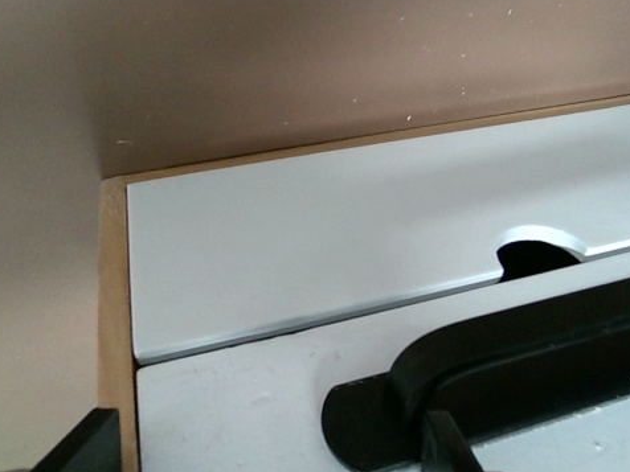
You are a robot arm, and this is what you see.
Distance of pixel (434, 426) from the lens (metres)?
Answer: 0.138 m
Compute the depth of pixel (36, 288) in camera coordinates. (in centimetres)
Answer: 27.5 cm
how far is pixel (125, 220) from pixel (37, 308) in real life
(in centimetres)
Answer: 9.9 cm
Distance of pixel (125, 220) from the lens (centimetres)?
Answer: 23.3 cm
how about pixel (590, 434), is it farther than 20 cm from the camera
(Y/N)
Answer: N
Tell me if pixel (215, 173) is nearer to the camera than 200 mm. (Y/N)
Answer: N
